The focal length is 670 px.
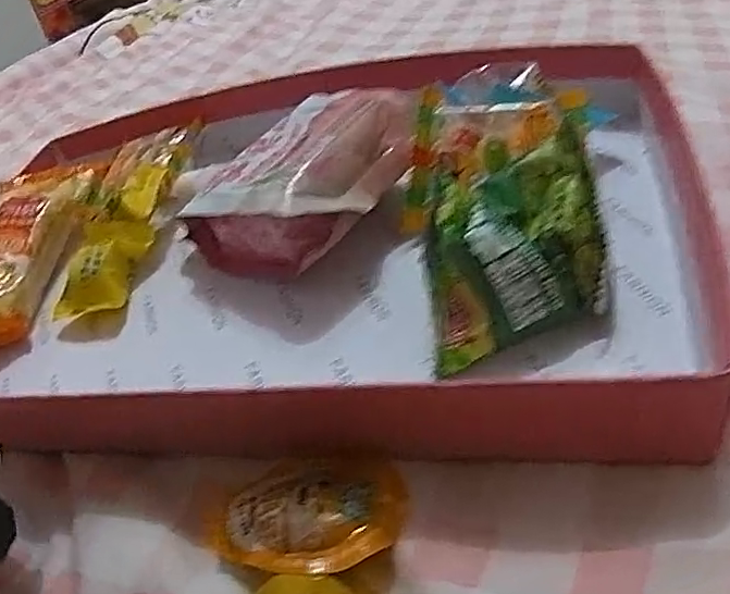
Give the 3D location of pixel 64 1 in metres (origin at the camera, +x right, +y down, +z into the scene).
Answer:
(-0.997, -1.075, 1.992)

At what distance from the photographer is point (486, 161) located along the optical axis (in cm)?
20.6

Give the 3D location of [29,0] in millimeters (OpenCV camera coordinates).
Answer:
(-1063, -1040, 1861)

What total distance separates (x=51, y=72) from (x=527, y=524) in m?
0.773

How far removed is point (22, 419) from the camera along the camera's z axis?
0.175 m

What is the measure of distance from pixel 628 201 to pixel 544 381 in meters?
0.111

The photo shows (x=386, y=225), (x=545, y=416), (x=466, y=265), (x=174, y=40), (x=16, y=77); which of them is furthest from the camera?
(x=16, y=77)

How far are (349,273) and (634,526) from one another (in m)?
0.119

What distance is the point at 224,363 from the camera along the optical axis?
0.198m

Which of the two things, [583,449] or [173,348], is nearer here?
[583,449]

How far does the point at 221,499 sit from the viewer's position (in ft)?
0.529

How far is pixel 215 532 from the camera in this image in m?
0.154

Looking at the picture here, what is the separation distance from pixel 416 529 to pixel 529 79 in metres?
0.156

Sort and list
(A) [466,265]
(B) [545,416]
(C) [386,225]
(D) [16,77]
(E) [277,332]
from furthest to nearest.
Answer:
1. (D) [16,77]
2. (C) [386,225]
3. (E) [277,332]
4. (A) [466,265]
5. (B) [545,416]

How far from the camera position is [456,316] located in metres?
0.170

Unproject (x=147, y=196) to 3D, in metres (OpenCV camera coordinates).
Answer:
(-0.083, -0.042, 0.249)

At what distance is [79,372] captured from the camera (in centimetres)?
21.5

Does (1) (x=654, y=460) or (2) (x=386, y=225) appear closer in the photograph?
(1) (x=654, y=460)

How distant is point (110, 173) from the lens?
0.938ft

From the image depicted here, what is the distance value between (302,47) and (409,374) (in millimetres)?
335

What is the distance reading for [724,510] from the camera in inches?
4.93

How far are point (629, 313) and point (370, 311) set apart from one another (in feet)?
0.246

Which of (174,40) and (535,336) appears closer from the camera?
(535,336)
